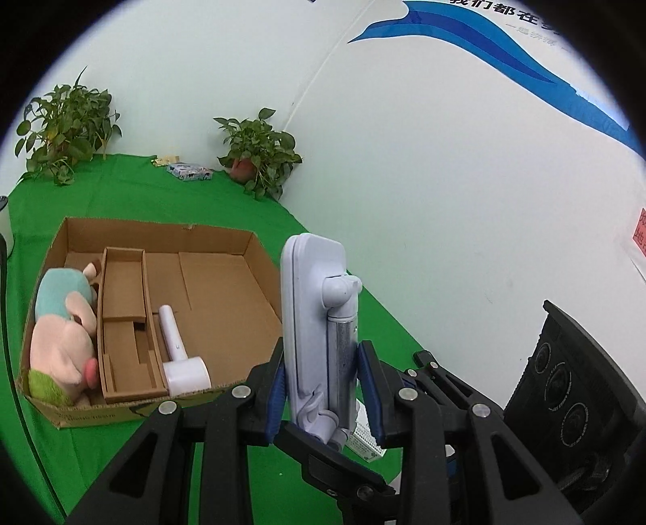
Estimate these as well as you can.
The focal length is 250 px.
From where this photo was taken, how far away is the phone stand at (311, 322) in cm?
I'd estimate 9.9 centimetres.
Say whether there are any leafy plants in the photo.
Yes, there are.
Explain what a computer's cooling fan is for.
A cooling fan moves hot air away from the computer's parts so they don't overheat.
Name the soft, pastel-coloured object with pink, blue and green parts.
A plush toy
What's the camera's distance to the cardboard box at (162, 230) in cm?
The camera is 42.3 centimetres from the cardboard box at (162, 230).
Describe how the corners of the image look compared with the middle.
The corners are dark and shadowed, while the middle is bright and clear.
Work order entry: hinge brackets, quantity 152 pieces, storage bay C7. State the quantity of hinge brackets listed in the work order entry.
The work order lists 152 pieces of hinge brackets.
